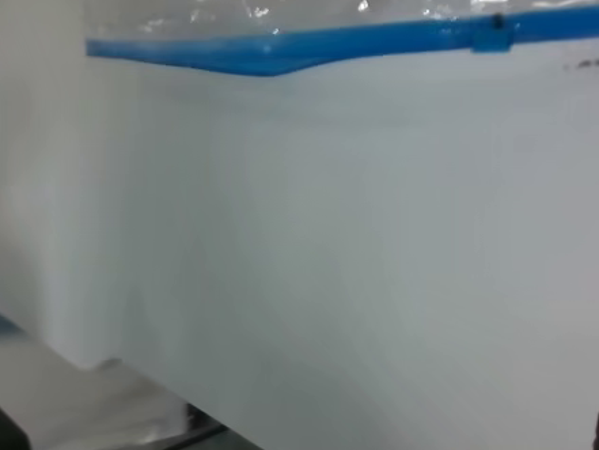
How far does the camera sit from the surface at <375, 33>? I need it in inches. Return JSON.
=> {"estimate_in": 12.4}
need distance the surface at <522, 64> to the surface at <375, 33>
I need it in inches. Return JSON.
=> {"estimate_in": 2.1}
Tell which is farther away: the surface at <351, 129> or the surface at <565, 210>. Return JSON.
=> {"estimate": "surface at <351, 129>"}
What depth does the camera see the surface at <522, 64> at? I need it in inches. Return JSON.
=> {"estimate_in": 11.8}
